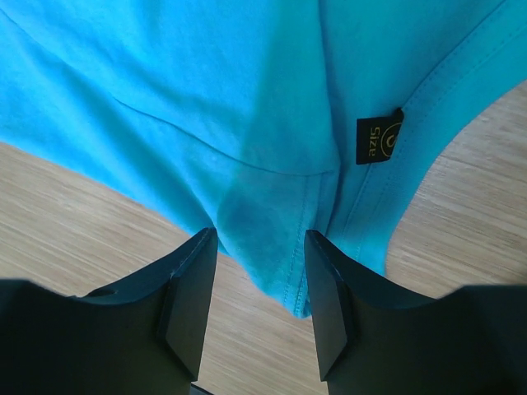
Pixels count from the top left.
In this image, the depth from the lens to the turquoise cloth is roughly 5.4 inches.
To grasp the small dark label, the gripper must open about 0.6 inches.
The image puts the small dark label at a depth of 4.8 inches.
